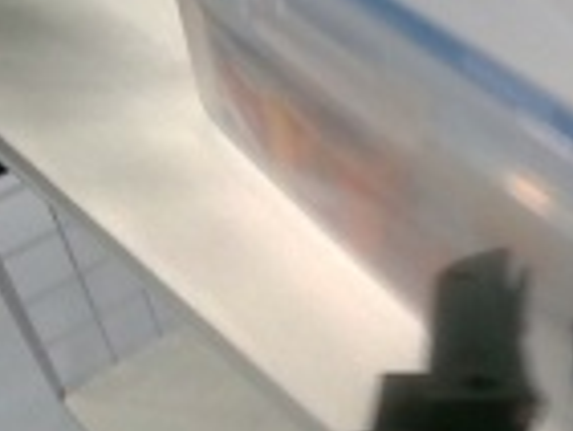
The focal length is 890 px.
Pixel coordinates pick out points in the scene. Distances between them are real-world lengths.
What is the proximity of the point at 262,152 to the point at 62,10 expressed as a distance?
0.121 metres

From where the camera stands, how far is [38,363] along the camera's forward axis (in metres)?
0.453

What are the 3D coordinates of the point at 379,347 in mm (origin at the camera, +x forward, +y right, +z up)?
(190, 20, -29)

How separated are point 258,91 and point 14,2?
0.457 feet

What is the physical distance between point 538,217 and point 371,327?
0.066 meters

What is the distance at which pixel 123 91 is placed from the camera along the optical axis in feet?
0.918

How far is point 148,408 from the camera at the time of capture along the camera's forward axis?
1.360ft

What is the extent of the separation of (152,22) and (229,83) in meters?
0.085

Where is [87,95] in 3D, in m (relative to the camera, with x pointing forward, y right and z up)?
(0.280, -0.056, 0.035)

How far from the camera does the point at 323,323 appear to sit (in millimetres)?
198

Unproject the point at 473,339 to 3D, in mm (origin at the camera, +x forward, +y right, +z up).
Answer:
(86, 19, -12)

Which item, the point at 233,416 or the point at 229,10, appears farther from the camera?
the point at 233,416

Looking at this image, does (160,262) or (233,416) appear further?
(233,416)

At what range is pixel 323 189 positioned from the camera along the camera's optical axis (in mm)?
214

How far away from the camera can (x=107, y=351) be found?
0.467 meters

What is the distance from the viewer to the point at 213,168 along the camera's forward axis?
0.809 feet

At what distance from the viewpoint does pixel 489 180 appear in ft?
0.493

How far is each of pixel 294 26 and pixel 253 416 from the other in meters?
0.251

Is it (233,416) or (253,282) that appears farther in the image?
(233,416)

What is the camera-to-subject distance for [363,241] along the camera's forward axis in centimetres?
20.4

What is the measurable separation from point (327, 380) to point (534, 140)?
77 mm
